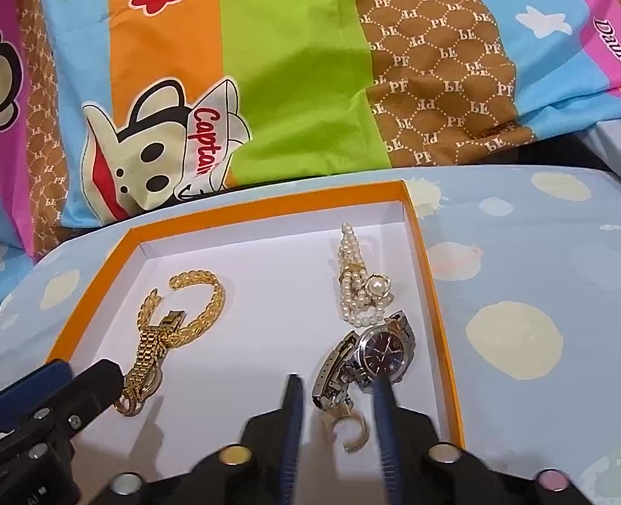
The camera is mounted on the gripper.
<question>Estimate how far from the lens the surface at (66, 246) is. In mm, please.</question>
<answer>363 mm</answer>
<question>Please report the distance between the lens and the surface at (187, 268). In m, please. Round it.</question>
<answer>0.25 m</answer>
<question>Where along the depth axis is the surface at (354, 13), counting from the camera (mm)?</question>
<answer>319 mm</answer>
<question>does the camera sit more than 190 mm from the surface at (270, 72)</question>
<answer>yes</answer>
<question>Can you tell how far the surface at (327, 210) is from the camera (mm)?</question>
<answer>238 mm</answer>
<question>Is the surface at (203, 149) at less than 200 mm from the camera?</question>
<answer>no</answer>
